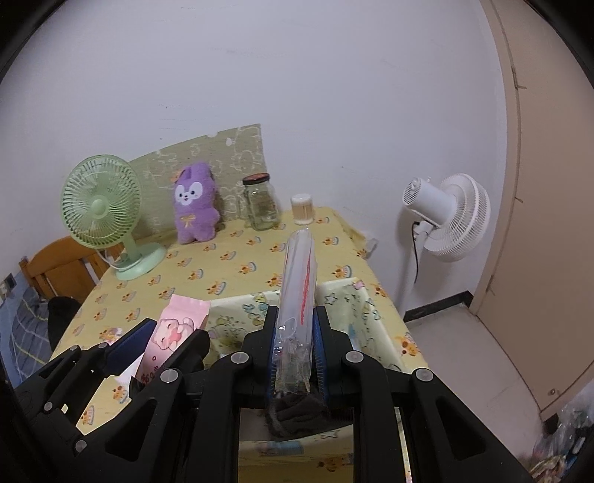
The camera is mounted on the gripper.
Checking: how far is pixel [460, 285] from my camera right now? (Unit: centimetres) 102.8
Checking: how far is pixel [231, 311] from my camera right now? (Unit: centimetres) 22.7
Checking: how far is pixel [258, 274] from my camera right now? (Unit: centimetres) 43.1
